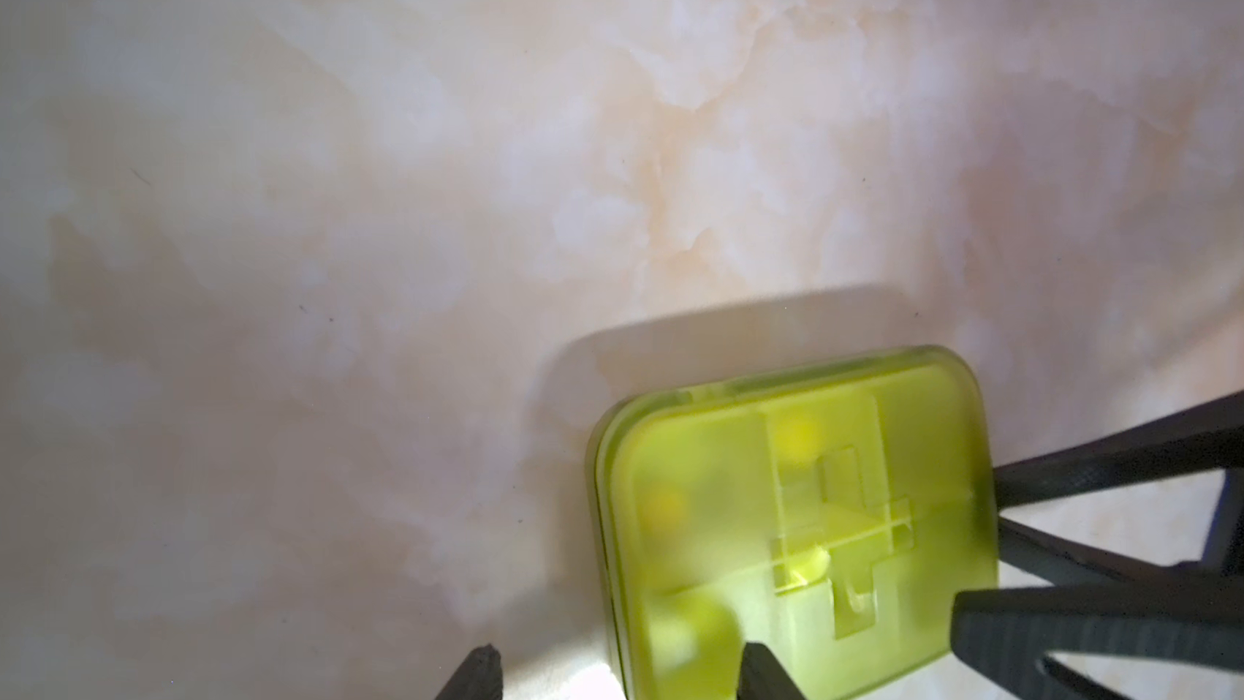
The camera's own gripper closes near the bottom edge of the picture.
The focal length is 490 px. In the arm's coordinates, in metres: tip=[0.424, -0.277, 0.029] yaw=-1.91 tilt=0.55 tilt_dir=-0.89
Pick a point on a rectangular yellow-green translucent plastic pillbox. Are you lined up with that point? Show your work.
Rectangular yellow-green translucent plastic pillbox: pixel (793, 498)
Going straight down, the gripper lands at: (585, 646)
Offset right in the picture ≈ 0.042 m
Offset up in the picture ≈ 0.032 m
Picture right, in the arm's axes = (cos(yaw), sin(yaw)) = (cos(-1.91), sin(-1.91)) = (-0.333, -0.943)
Picture up, in the arm's axes = (-sin(yaw), cos(yaw)) = (0.943, -0.333)
Move = offset right × picture right + offset up × picture up = 0.042 × (-0.333, -0.943) + 0.032 × (0.943, -0.333) = (0.016, -0.050) m
Target = tip + move = (0.424, -0.277) + (0.016, -0.050) = (0.440, -0.327) m
Length of the move = √(0.016² + (-0.050)²) = 0.052 m
Lined up (within 0.02 m)? 0.052 ≥ 0.02, so no
